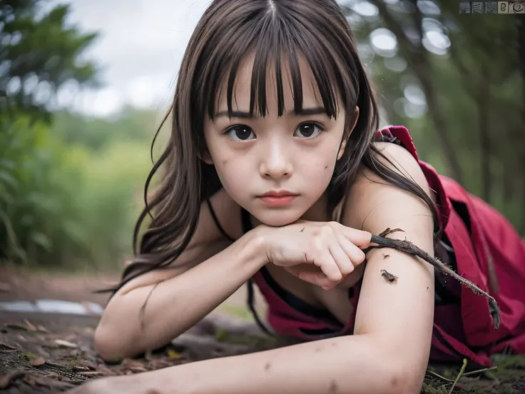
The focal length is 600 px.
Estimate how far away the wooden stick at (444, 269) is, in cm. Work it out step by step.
Opposite edges: (372, 235), (500, 317)
Actual size ≈ 12.7 cm
Apparent size = √((500 − 372)² + (317 − 235)²) = 152 px
Distance = focal length × actual size / apparent size = 600 × 12.7 / 152 = 50.1 cm
